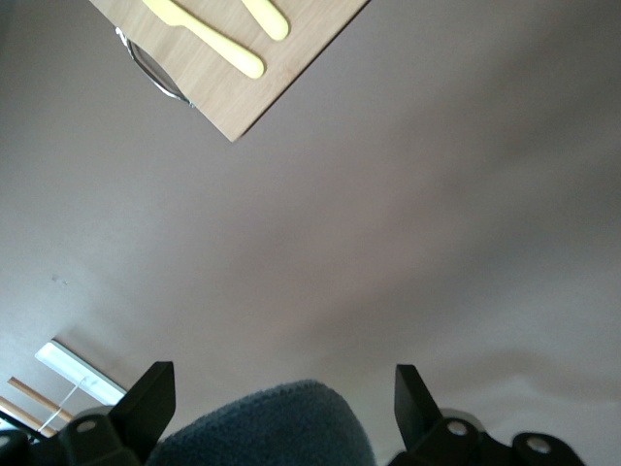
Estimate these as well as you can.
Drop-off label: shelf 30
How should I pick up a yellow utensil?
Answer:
Grip it gently around the middle of its handle and lift it straight up off the board.
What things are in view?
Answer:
Wooden board, two yellow utensils, dark gripper, blue-grey fabric, white object, wooden rods
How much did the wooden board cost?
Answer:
Can't tell from the photo
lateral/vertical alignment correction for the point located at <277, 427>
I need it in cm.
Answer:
left: 0.5 and down: 2.2
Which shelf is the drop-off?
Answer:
Shelf 30
